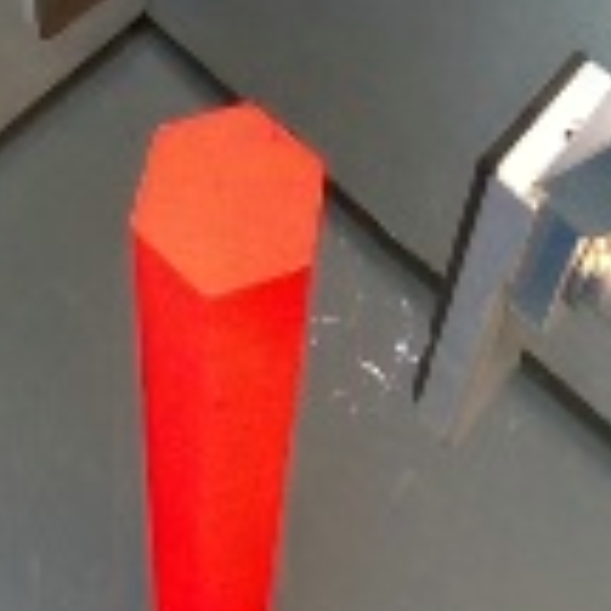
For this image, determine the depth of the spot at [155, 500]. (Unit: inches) about 9.3 inches
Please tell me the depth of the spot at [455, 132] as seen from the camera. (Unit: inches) about 14.3 inches
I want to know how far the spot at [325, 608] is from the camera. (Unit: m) about 0.300 metres
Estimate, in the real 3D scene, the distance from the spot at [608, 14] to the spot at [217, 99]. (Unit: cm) about 16.9 centimetres
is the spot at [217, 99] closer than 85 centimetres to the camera yes
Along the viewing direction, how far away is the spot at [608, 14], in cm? about 33.8 centimetres
